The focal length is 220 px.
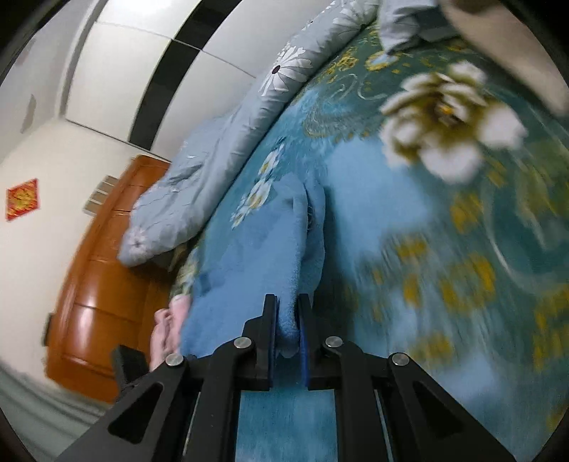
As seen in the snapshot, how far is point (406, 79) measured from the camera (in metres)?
0.180

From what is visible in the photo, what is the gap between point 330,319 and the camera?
183 millimetres

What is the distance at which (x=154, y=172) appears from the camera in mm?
1421

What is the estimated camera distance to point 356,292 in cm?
17.1

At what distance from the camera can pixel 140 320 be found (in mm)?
832

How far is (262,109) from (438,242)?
55.5 cm

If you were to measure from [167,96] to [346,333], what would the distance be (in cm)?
203.1

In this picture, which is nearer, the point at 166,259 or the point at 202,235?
the point at 202,235

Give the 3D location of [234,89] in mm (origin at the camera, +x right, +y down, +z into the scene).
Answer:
(-396, -1240, 1388)

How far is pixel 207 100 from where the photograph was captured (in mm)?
1420

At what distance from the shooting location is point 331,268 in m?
0.204

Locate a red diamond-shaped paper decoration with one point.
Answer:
(22, 199)

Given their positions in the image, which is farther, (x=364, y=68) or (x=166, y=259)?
(x=166, y=259)

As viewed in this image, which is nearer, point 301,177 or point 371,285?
point 371,285

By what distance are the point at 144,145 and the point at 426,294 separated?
2293 mm

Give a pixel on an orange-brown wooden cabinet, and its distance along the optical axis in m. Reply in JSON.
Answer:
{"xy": [103, 270], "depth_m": 0.825}

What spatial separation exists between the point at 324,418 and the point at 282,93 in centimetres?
63.9

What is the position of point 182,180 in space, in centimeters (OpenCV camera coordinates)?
(-49.6, -31.1, 96.1)

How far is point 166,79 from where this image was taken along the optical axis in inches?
47.35
